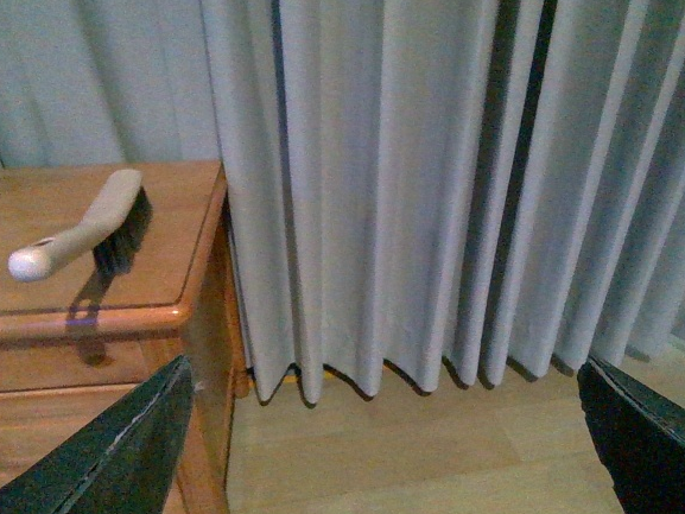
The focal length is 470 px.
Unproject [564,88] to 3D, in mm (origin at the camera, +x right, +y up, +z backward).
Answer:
(349, 265, -741)

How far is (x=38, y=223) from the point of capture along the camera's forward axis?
55.1cm

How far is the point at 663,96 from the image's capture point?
696mm

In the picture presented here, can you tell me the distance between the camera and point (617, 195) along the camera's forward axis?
804 mm

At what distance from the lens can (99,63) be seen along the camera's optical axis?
673mm

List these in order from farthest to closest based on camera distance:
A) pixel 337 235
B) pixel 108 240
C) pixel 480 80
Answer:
1. pixel 337 235
2. pixel 480 80
3. pixel 108 240

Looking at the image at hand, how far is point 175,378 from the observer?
9.2 cm

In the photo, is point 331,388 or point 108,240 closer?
point 108,240

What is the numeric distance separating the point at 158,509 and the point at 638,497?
3.45 inches

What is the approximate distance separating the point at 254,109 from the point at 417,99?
249 millimetres

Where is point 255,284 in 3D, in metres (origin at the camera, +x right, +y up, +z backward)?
(-0.150, -0.048, -0.818)

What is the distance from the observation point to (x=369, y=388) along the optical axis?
0.965 metres

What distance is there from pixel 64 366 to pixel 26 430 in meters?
0.101

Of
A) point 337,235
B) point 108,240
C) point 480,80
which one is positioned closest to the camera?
point 108,240

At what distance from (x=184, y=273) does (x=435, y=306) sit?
53.4cm

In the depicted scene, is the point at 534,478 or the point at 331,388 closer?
the point at 534,478

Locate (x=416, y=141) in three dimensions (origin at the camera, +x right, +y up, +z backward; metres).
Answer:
(0.120, 0.187, -0.772)

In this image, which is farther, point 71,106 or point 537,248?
point 537,248

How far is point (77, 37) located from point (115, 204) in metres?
0.307

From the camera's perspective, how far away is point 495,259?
890 mm

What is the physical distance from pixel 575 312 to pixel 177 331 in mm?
826

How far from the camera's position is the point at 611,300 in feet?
3.250

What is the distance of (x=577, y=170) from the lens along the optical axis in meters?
0.780
